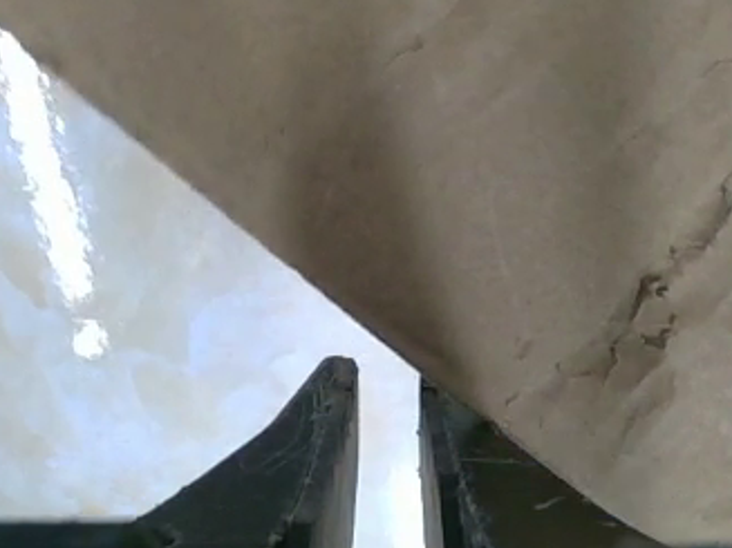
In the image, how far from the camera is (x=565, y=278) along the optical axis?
0.101 m

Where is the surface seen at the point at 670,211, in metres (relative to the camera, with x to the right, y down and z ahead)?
(0.035, -0.007, 0.099)

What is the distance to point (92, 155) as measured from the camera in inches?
8.02

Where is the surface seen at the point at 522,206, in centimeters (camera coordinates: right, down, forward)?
(1.8, -0.8, 9.8)

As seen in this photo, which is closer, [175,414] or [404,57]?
[404,57]

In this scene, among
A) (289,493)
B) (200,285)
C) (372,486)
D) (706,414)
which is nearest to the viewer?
(289,493)

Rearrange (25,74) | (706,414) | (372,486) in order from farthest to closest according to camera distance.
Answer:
(372,486), (25,74), (706,414)

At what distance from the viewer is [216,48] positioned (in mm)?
91

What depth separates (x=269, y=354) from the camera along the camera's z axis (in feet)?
0.740

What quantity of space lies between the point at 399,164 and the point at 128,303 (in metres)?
0.140

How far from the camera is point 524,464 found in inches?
3.77

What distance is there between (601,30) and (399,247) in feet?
0.104

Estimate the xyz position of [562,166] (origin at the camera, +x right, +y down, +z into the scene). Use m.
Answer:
(0.022, -0.012, 0.096)

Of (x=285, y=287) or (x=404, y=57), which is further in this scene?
(x=285, y=287)

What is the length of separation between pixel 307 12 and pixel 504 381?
0.049 metres

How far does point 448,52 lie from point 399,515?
0.182 meters

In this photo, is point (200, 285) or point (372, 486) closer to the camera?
point (200, 285)

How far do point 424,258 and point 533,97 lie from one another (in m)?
0.022

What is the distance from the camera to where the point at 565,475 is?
113mm

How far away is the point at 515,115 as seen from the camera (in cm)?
9.4

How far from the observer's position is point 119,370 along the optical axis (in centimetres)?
22.7

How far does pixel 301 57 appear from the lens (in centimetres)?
9.1
